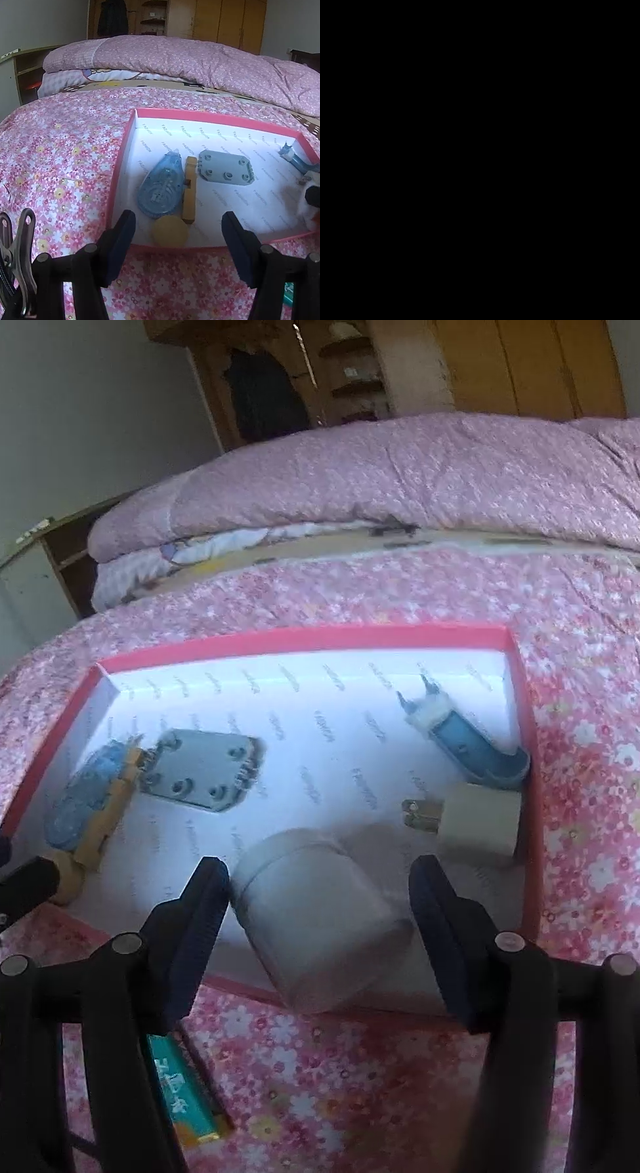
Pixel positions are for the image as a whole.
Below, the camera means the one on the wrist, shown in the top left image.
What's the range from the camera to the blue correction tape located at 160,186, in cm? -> approx. 16.3 centimetres
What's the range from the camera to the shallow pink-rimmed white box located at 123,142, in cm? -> approx. 17.6 centimetres
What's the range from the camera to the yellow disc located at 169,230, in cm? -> approx. 13.9 centimetres
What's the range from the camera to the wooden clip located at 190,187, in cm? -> approx. 17.3 centimetres
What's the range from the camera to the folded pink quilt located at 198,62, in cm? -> approx. 59.5 centimetres
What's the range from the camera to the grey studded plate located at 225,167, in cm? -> approx. 20.1 centimetres
